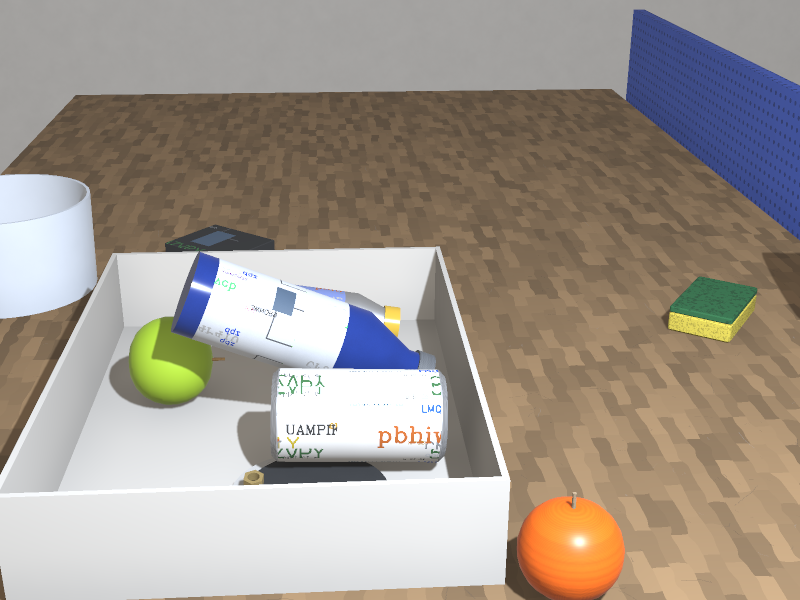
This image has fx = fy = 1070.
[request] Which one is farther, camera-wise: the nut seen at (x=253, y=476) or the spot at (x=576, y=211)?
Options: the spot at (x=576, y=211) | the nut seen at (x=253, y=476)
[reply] the spot at (x=576, y=211)
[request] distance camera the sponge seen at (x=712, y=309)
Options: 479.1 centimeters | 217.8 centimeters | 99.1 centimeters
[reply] 99.1 centimeters
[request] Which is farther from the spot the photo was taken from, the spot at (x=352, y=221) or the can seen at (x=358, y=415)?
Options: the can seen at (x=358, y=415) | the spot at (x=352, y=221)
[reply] the spot at (x=352, y=221)
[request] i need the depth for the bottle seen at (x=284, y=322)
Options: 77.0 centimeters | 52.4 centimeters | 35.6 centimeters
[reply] 77.0 centimeters
